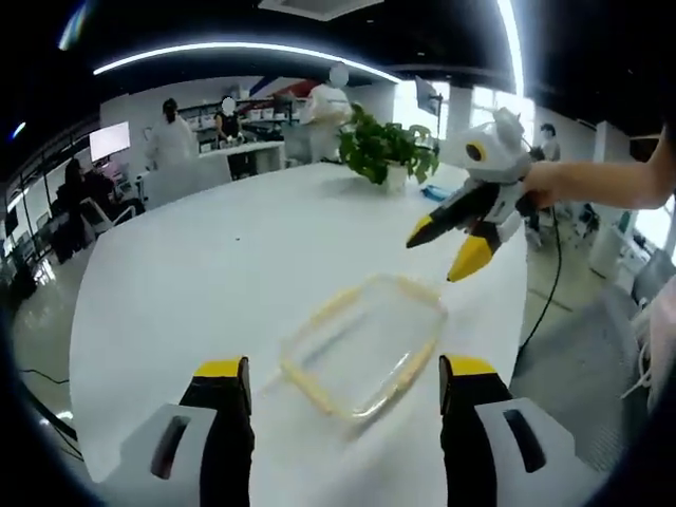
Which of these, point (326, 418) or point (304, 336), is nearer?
point (326, 418)

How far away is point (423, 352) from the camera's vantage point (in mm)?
261

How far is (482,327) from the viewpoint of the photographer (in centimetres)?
29.2

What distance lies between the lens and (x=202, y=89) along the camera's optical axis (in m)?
3.022

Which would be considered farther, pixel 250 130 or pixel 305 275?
pixel 250 130

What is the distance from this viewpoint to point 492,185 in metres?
0.220

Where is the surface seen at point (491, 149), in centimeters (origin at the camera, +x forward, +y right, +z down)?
(17.5, 15.0, -10.7)

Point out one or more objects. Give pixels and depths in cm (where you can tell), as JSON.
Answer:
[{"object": "white table", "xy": [212, 275], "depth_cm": 37.3}, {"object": "potted green plant", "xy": [386, 153], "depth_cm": 69.6}, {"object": "clear plastic food container", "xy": [363, 345]}]

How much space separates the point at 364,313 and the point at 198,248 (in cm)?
40.9

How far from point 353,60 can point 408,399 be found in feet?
17.155

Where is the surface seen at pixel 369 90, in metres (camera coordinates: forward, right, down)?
(4.720, 0.628, -4.282)

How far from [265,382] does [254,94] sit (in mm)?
5689

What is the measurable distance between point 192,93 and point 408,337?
542.4 centimetres

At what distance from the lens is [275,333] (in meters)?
0.281

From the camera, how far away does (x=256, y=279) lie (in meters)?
0.373

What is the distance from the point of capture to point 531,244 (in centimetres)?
234.8

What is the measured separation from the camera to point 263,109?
4.080 metres

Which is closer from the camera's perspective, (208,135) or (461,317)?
(461,317)
